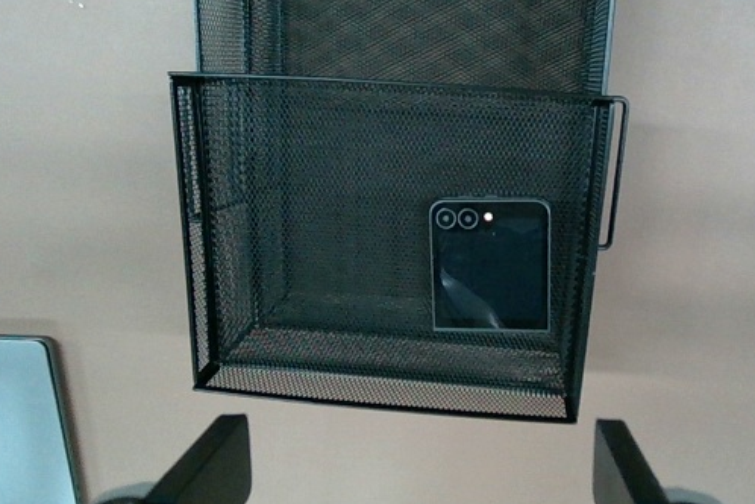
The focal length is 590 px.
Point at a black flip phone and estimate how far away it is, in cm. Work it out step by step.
Position in the image: (490, 240)
Opposite edges: (489, 198), (489, 330)
Span in pixels = 330 - 198 = 132 px
Real span ≈ 8.1 cm
Distance = focal length * real span / span in pixels = 590 * 8.1 / 132 = 36.2 cm
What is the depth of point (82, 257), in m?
0.53
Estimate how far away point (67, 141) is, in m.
0.50
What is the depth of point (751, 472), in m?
0.53
